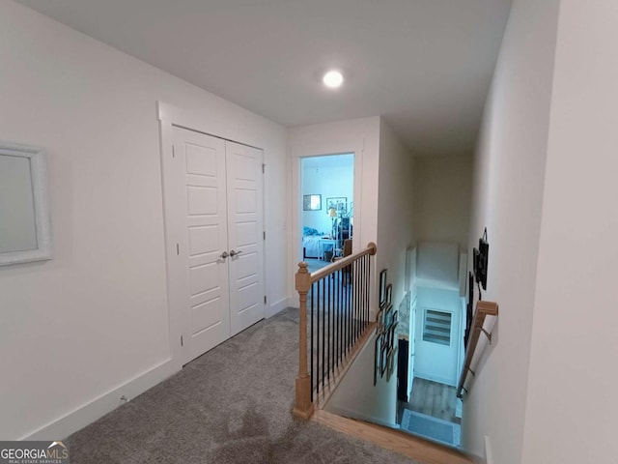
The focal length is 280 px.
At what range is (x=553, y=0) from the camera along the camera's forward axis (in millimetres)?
774

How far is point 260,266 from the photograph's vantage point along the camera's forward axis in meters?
3.41

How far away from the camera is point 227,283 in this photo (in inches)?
115

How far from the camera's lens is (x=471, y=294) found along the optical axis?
3.09m

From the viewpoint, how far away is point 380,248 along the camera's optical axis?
348 centimetres

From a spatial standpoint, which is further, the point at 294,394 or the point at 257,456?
the point at 294,394

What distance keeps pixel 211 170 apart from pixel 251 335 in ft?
5.82

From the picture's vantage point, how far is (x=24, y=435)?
154cm

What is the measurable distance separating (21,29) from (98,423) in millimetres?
2339

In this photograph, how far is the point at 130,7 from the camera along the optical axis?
153cm

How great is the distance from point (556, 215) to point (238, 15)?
181 centimetres

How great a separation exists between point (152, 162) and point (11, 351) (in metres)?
1.40

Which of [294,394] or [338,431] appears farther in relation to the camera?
[294,394]

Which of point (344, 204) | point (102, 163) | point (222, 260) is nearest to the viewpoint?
point (102, 163)

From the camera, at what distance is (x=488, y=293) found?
184cm

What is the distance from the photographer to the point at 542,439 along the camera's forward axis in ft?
2.63

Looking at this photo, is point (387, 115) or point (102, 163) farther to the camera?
point (387, 115)

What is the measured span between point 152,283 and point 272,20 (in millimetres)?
2015

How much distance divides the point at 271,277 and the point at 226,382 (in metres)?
1.53

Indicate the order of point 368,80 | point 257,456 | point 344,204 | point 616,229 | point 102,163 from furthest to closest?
1. point 344,204
2. point 368,80
3. point 102,163
4. point 257,456
5. point 616,229

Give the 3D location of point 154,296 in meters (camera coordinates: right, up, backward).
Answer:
(-1.23, -0.51, -2.22)

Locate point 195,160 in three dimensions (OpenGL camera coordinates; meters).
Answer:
(-1.02, 0.64, -2.51)

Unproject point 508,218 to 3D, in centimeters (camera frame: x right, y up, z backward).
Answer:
(93, 6, -130)
